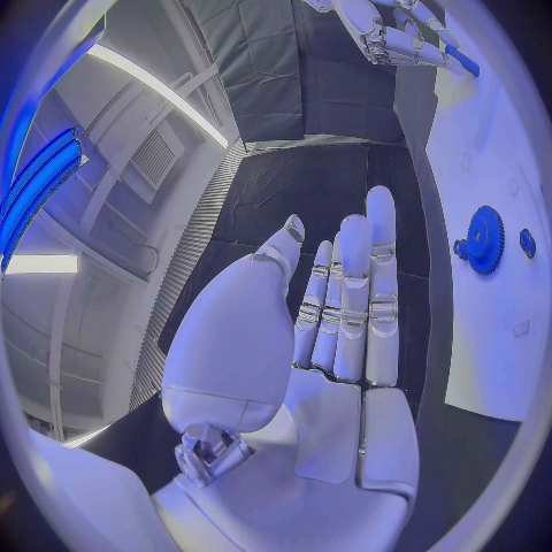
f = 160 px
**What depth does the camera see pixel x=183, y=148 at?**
147 centimetres

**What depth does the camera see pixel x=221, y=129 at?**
195 centimetres

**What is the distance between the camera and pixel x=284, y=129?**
108 centimetres

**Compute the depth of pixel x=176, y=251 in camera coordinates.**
116 centimetres

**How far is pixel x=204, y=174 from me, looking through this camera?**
146 centimetres

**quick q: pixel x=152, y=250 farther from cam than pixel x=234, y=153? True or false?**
false

